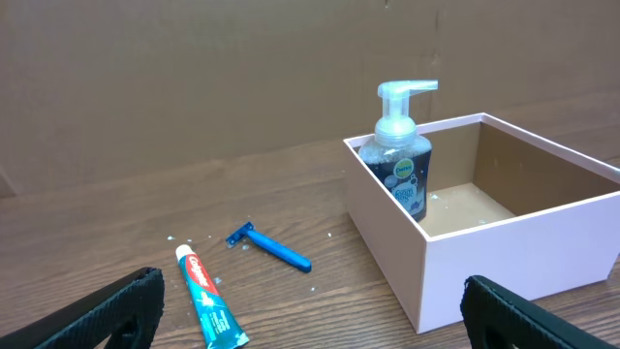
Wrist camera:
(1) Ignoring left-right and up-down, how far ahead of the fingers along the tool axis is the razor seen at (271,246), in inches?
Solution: 8.3 in from the fingertips.
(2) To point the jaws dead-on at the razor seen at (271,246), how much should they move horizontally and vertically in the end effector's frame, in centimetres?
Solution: To line the gripper up with the razor seen at (271,246) in its own frame, it should move 4.4 cm to the left and 15.5 cm down.
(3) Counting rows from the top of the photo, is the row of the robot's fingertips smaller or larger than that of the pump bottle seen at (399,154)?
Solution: The row number is larger for the robot's fingertips.
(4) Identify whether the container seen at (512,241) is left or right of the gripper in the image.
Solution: right
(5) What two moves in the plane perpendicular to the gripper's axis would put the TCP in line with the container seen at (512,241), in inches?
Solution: Go 5.8 in to the right and 2.8 in down.
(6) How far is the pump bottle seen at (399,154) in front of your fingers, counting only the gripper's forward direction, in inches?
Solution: 9.2 in from the fingertips.
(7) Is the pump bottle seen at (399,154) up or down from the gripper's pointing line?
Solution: Move down.
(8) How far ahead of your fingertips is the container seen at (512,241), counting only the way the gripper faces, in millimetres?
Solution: Approx. 111 mm.
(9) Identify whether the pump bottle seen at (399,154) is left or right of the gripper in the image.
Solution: From what I can see, right.
